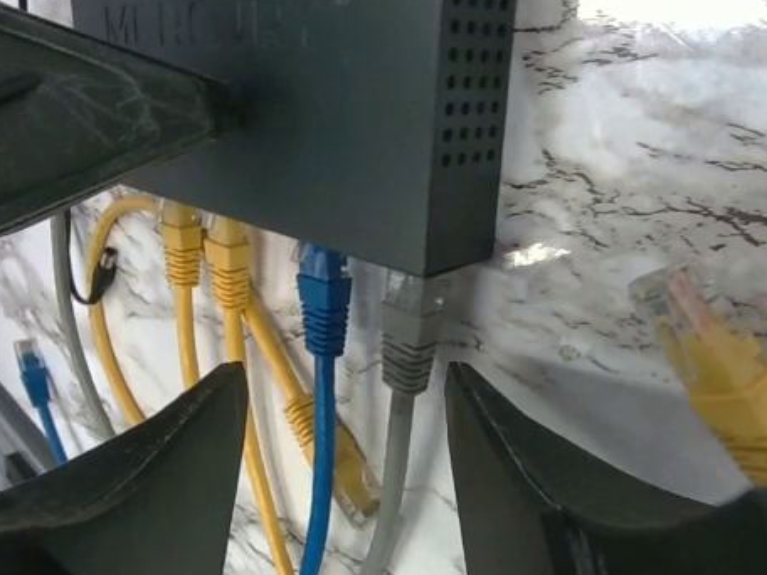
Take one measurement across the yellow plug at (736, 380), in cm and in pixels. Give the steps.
Real span ~ 1.3 cm
Edges: (693, 407), (766, 362)
Apparent span = sqrt((766 - 693)**2 + (407 - 362)**2) = 86 px
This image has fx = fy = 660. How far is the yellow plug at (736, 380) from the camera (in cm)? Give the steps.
Depth = focal length * real span / apparent span = 660 * 1.3 / 86 = 10.0 cm
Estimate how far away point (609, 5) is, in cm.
12.1
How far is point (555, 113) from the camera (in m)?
0.133
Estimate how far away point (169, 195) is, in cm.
19.9
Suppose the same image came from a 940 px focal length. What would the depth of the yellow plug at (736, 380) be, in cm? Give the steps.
Depth = focal length * real span / apparent span = 940 * 1.3 / 86 = 14.2 cm
